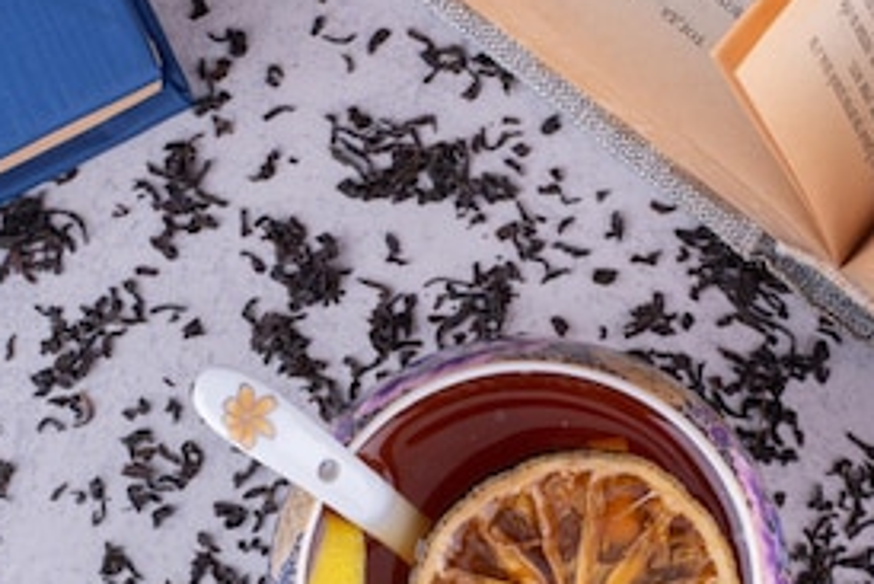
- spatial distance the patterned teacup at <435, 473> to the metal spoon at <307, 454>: 51 millimeters
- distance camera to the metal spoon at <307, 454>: 487 millimeters
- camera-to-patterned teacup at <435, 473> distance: 533 millimeters
